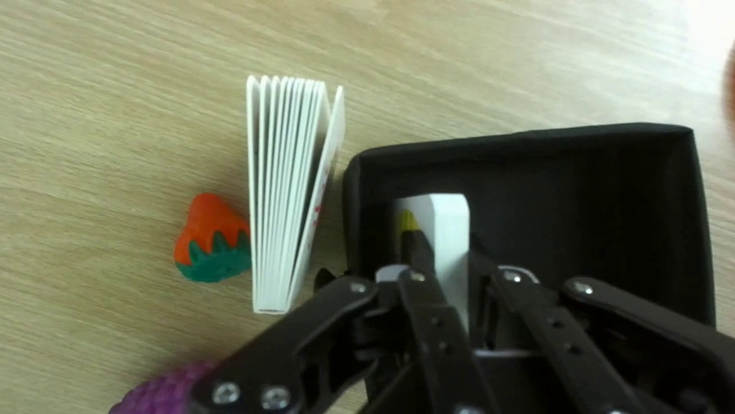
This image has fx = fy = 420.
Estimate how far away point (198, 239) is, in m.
0.21
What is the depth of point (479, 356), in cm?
9.7
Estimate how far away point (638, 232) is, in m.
0.24
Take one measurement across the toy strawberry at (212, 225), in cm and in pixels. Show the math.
True span ≈ 5.0 cm
Opposite edges: (212, 193), (212, 282)
Apparent span = 282 − 193 = 89 px
